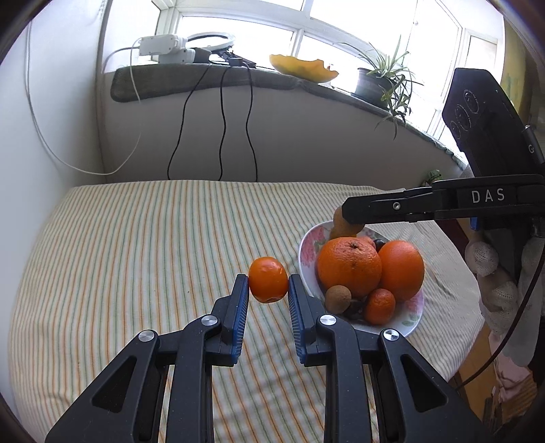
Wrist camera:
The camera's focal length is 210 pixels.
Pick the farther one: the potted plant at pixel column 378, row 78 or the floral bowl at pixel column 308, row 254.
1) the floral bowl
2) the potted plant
2
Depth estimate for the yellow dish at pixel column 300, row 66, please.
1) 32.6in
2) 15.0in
2
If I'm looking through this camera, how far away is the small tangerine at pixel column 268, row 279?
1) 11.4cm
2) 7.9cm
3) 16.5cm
1
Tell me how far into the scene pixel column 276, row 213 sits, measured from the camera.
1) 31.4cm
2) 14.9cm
1
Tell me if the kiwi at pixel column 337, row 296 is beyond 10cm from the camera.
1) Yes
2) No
1
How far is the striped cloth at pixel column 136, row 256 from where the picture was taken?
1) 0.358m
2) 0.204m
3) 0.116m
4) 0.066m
2
